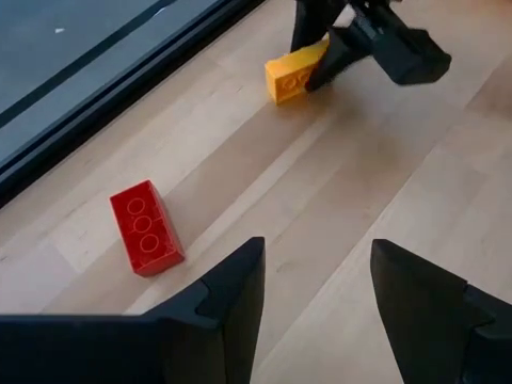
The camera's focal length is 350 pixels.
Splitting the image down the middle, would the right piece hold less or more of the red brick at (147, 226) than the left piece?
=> less
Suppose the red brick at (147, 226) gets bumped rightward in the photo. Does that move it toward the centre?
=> yes
